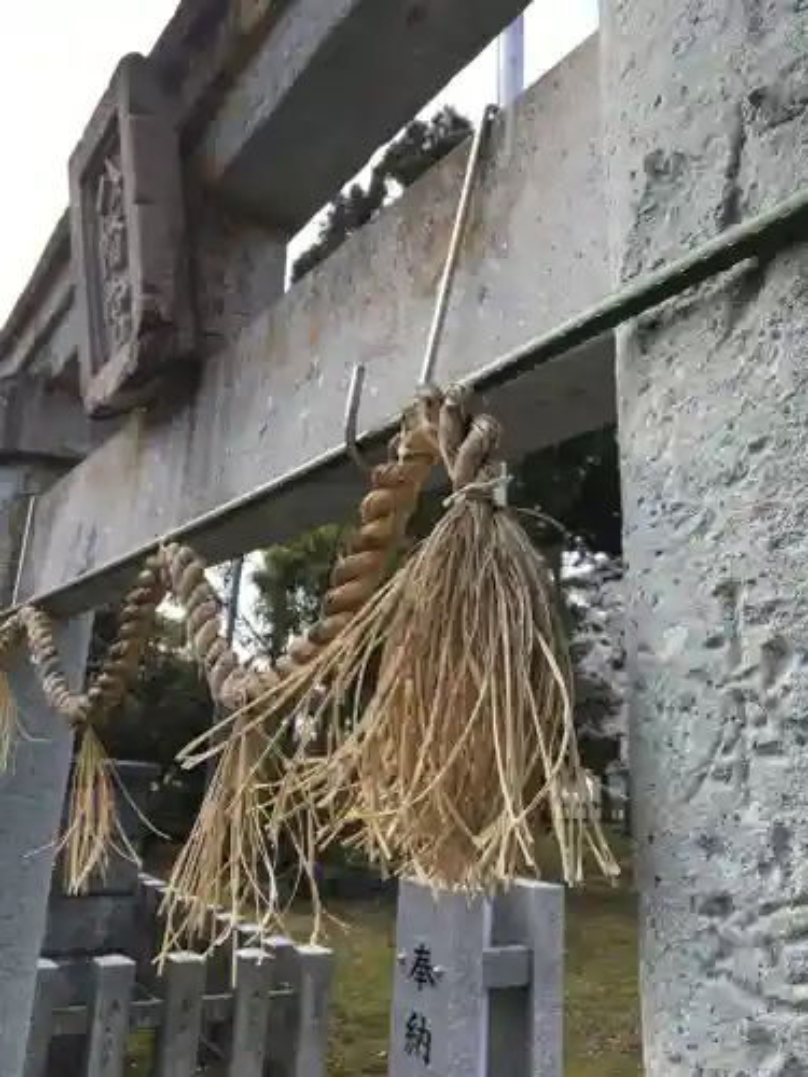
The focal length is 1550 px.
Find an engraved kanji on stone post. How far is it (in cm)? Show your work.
Position in the image: (130, 244)
Opposite edges: (130, 408), (134, 54)
Size in the image = sqrt((134 - 130)**2 + (408 - 54)**2) = 354 px
Actual size ~ 55.0 cm
Depth = focal length * actual size / size in the image = 1550 * 55.0 / 354 = 240.8 cm
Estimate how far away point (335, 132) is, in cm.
222.2
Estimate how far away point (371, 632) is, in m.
1.420
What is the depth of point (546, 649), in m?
1.354
